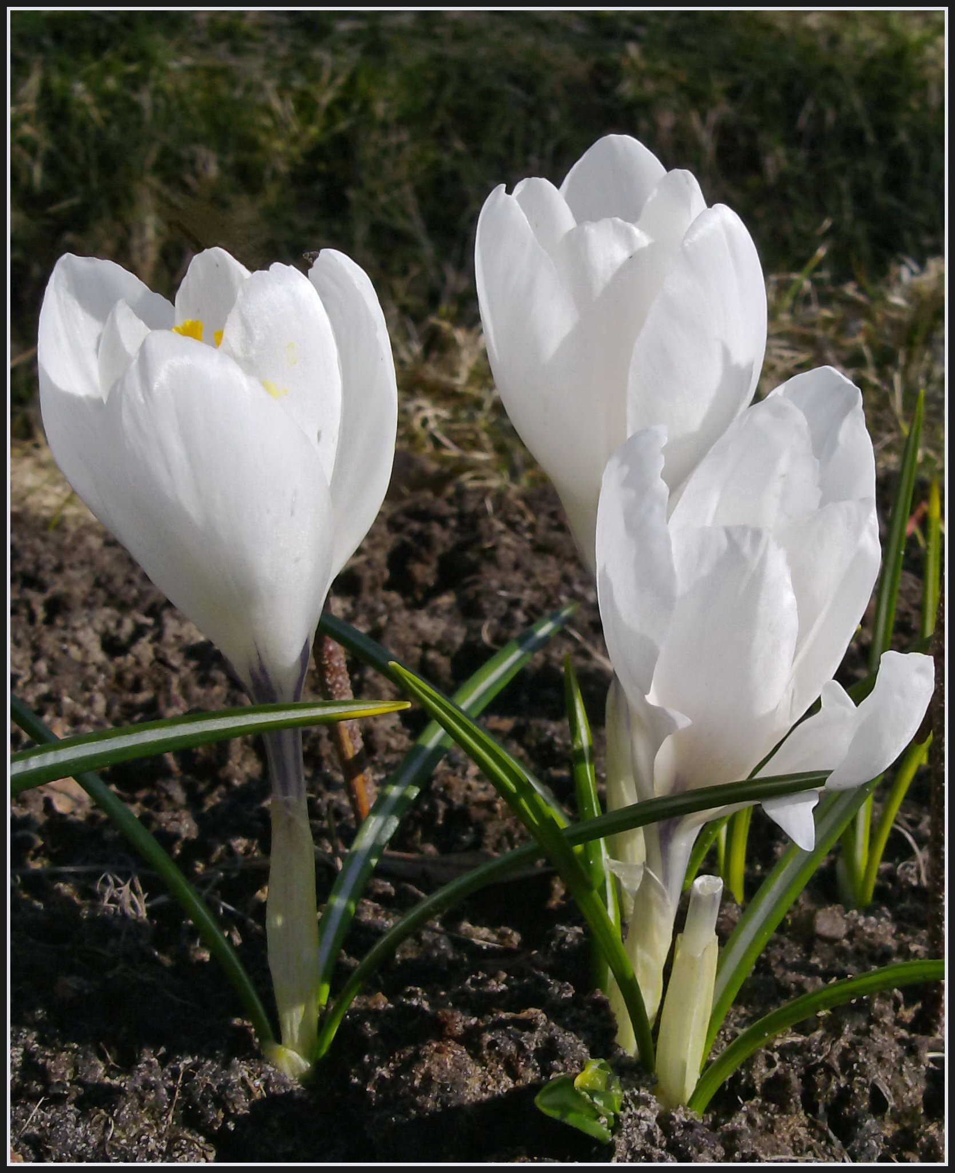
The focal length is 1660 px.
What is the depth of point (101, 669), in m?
0.330
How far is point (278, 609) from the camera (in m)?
0.213
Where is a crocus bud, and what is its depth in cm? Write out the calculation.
Pixel: (616, 318)
Edges: (591, 568), (613, 135)
Size in the image = √((613 - 591)² + (568 - 135)²) = 434 px
Physical size ≈ 5.8 cm
Depth = focal length · physical size / size in the image = 1660 · 5.8 / 434 = 22.2 cm
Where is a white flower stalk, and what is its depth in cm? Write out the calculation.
Pixel: (231, 484)
Edges: (196, 261), (308, 1052)
Size in the image = √((308 - 196)² + (1052 - 261)²) = 799 px
Physical size ≈ 10.2 cm
Depth = focal length · physical size / size in the image = 1660 · 10.2 / 799 = 21.2 cm
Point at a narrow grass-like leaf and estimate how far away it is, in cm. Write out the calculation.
Pixel: (535, 851)
Edges: (324, 1020), (826, 771)
Size in the image = √((826 - 324)² + (1020 - 771)²) = 560 px
Physical size ≈ 7.6 cm
Depth = focal length · physical size / size in the image = 1660 · 7.6 / 560 = 22.5 cm
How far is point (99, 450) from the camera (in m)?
0.208
